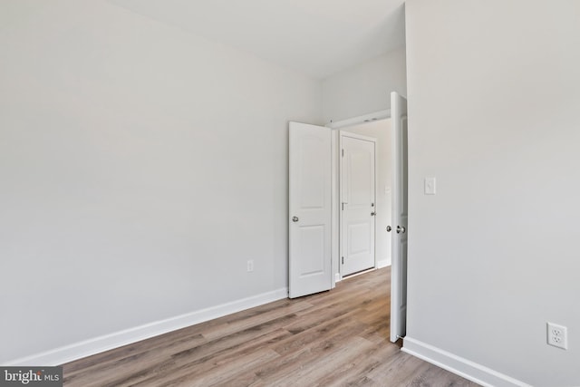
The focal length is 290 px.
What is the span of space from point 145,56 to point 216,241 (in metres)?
1.73

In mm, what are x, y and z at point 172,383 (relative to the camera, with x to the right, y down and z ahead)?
(-741, 1202, 1851)

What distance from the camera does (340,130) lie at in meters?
4.02

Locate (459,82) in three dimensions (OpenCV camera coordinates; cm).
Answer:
(114, -75, 198)

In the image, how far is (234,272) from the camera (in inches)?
118

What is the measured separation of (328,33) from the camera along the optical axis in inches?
107

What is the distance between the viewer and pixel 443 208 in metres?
2.05

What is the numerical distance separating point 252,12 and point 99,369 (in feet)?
9.49

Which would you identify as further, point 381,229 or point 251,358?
point 381,229

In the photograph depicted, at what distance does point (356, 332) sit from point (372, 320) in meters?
0.31

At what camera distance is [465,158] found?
194cm

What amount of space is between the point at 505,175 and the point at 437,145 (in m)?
0.46

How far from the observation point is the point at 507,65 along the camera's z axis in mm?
1775

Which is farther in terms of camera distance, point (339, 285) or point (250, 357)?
point (339, 285)

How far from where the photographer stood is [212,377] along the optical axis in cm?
191

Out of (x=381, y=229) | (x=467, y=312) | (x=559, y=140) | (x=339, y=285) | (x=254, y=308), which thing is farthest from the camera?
(x=381, y=229)

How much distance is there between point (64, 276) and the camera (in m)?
2.10

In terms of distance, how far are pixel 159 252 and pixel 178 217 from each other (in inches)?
12.8

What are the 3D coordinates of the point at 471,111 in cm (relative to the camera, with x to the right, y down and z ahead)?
(119, -54, 192)

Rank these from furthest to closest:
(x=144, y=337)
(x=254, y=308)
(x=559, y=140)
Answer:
(x=254, y=308) > (x=144, y=337) > (x=559, y=140)

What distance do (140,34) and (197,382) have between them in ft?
8.70

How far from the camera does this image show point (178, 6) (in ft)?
7.61

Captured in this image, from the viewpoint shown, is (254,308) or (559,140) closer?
(559,140)
